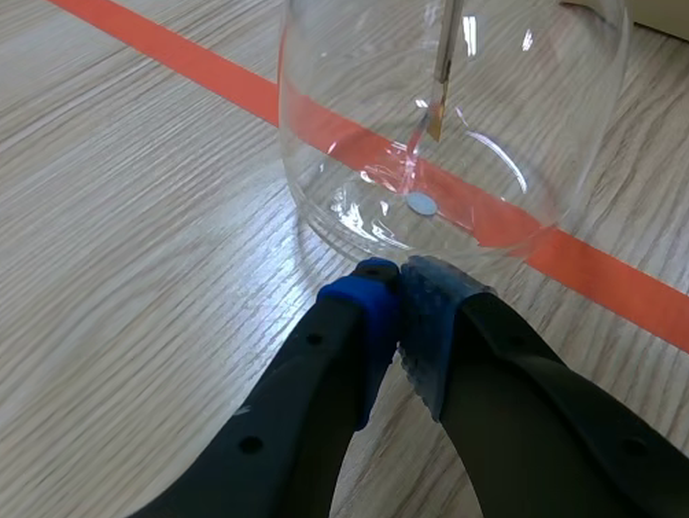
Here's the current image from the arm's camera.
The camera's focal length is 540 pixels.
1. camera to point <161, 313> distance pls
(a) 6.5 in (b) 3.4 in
a
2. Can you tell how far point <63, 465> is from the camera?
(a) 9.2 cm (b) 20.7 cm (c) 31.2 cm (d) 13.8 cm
d
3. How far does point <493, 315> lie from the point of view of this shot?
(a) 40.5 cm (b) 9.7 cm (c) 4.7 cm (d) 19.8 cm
b
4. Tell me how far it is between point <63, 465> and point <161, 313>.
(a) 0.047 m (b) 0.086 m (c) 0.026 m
a
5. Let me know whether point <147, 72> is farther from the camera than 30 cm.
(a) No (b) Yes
a
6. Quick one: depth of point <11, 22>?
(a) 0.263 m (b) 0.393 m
a
